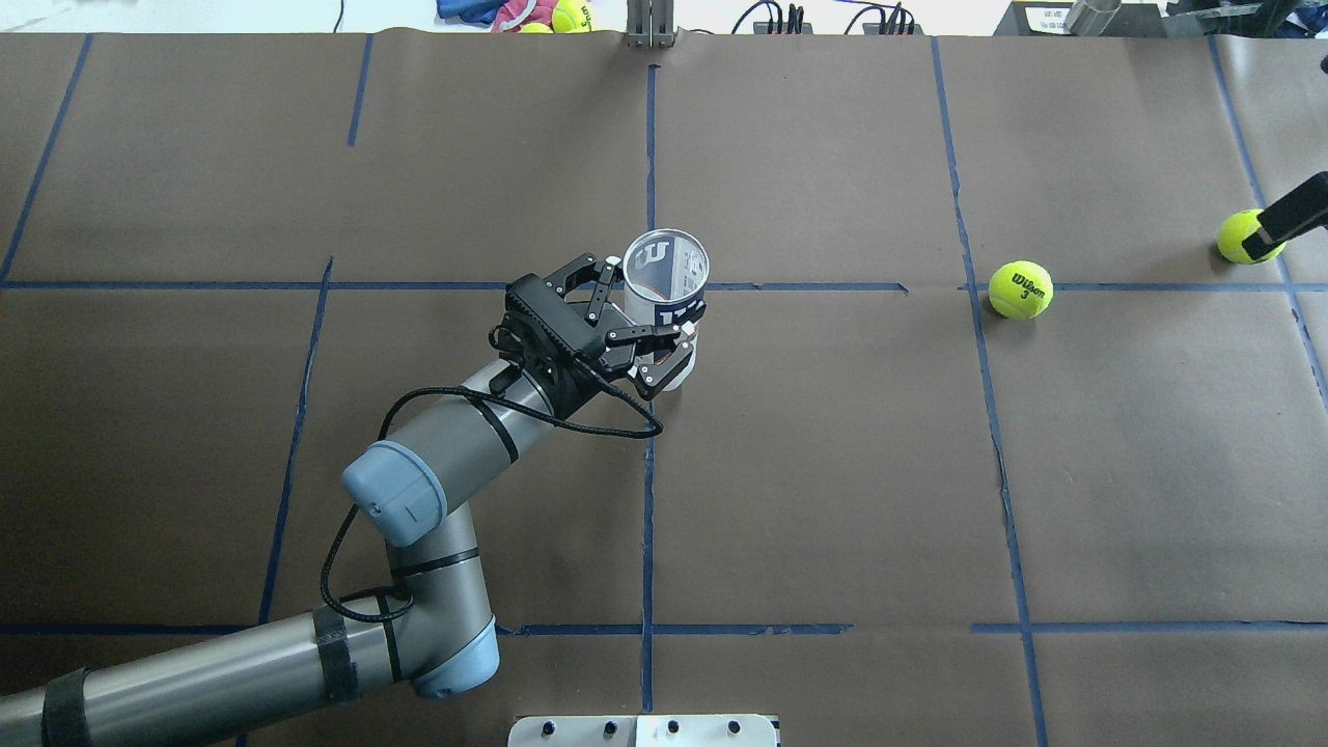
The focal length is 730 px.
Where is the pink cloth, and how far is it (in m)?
(507, 12), 1.166 m
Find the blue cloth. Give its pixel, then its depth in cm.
(483, 11), 117.3 cm
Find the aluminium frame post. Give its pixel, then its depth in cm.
(649, 23), 99.1 cm
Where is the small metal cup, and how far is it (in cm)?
(1083, 14), 107.6 cm
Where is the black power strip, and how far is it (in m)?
(764, 19), 1.149 m
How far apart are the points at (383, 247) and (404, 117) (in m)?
0.20
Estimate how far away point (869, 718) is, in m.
0.73
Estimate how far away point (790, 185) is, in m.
0.95
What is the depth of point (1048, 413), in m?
0.84
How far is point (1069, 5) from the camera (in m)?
1.10
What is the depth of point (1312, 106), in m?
1.00
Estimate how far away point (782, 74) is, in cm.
101.7
